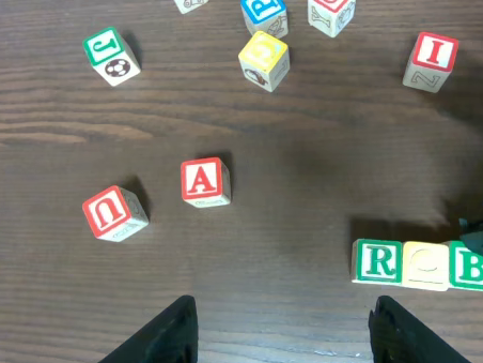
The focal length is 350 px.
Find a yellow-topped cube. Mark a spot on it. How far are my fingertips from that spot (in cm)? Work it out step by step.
Where the fingertips would meet: pixel (277, 316), depth ≈ 9.5 cm
Yellow-topped cube: pixel (263, 57), depth ≈ 27.4 cm
Forward = object depth − fingertip depth = 27.4 − 9.5 = 17.9 cm
Right of the fingertips ≈ -1.3 cm
Down from the fingertips ≈ -14.1 cm
Total distance = √(forward² + right² + down²) = √(17.9² + (-1.3)² + (-14.1)²) = 22.8 cm
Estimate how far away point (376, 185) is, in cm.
27.4
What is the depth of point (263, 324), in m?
0.26
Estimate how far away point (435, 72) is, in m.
0.26
